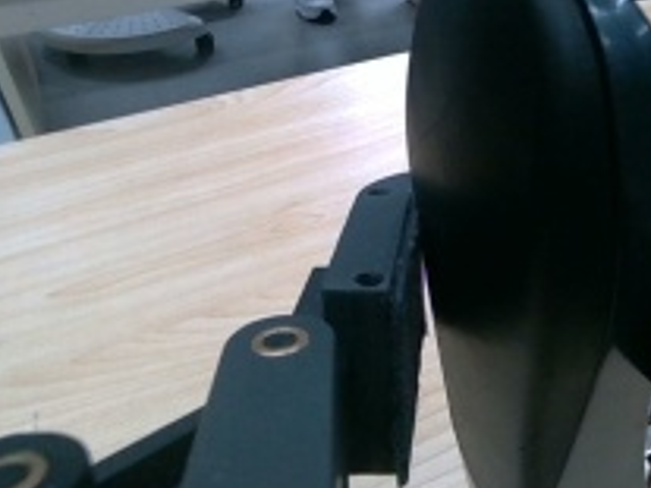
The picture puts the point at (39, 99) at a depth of 178.2 cm.
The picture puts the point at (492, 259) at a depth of 8.3 cm.
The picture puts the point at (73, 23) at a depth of 144.2 cm.
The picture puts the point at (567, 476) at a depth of 8.3 cm.
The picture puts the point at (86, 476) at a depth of 6.3 cm.
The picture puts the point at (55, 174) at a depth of 50.3 cm.
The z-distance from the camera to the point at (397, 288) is 8.4 cm.
